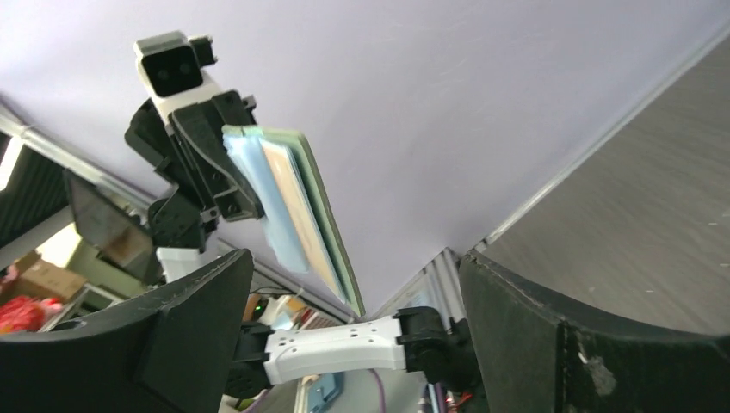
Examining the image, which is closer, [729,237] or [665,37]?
[729,237]

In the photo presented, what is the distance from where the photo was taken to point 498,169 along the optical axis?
2.464 ft

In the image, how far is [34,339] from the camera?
0.052 meters

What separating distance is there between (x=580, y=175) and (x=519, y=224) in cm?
13.1

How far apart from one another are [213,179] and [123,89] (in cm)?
51.6

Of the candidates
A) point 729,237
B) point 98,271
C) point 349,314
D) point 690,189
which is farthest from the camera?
point 98,271

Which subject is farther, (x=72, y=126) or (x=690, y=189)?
(x=72, y=126)

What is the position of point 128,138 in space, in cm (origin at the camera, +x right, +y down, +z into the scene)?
(-23.8, -7.5, 38.0)

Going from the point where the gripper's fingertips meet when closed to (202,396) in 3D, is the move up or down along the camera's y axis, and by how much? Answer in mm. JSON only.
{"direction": "down", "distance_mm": 34}

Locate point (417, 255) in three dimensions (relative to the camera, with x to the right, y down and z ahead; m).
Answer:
(0.129, 0.102, 0.850)

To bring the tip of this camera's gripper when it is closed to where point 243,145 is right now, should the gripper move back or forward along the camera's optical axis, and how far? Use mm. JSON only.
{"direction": "forward", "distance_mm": 87}

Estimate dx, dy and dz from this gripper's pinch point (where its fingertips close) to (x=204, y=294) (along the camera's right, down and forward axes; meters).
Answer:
(-0.041, 0.006, -0.045)

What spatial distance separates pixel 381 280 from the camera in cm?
88.2

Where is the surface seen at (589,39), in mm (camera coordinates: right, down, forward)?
(396, -298, 637)

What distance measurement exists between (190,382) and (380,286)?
31.94 inches

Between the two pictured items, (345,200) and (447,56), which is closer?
(447,56)

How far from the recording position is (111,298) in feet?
12.568

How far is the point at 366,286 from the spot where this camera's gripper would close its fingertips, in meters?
0.759

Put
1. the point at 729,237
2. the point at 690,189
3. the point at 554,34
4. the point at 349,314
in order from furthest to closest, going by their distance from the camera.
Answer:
the point at 349,314 → the point at 554,34 → the point at 690,189 → the point at 729,237

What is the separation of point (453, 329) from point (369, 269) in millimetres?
283

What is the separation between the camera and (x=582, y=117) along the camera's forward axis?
701 mm

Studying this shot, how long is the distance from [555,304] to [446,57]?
64.0cm

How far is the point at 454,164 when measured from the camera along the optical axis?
0.746 metres

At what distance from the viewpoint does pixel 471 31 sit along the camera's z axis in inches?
24.80

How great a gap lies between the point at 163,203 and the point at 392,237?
516mm

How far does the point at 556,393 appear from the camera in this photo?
7.6 centimetres

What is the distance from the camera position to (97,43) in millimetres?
632
